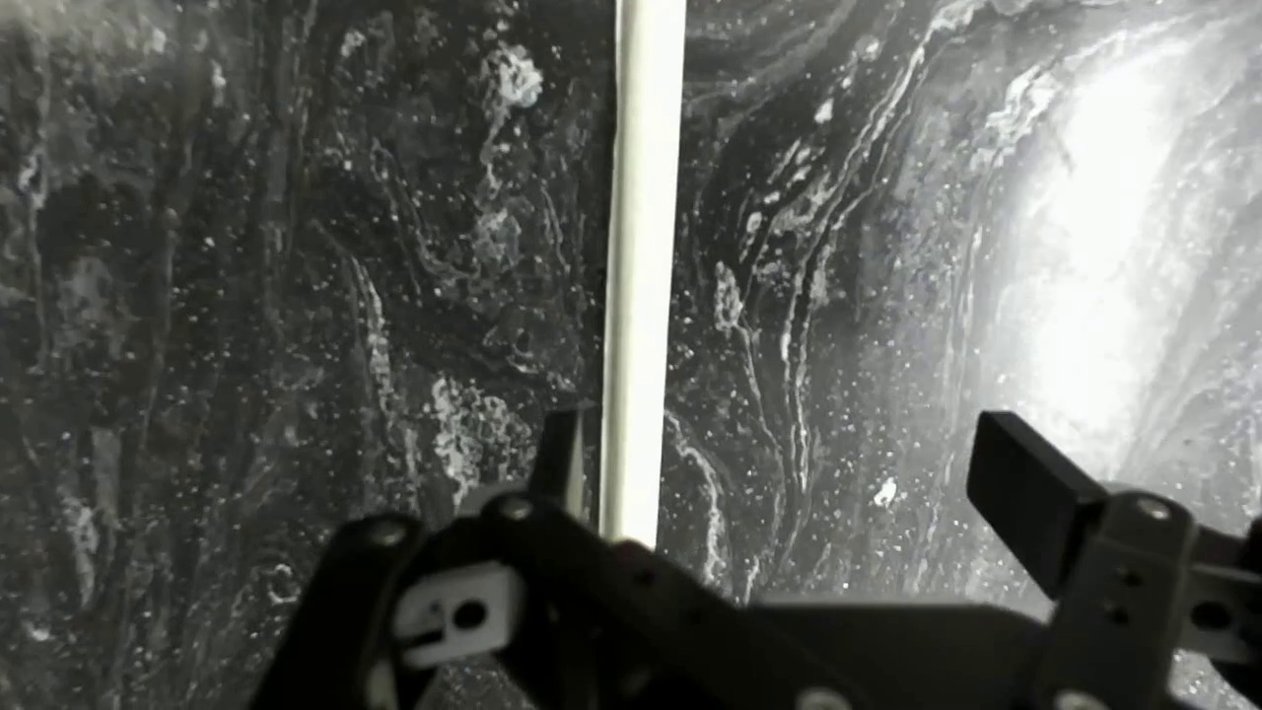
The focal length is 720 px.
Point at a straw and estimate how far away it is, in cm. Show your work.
Location: (644, 246)
Edge pixels: (607, 272), (671, 274)
Size in pixels = sqrt((671 - 607)^2 + (274 - 272)^2) = 64 px
Real size ≈ 1.8 cm
Depth = focal length * real size / size in pixels = 720 * 1.8 / 64 = 20.2 cm
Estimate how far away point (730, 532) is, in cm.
22.8
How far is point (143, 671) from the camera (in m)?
0.256
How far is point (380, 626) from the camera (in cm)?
8.9
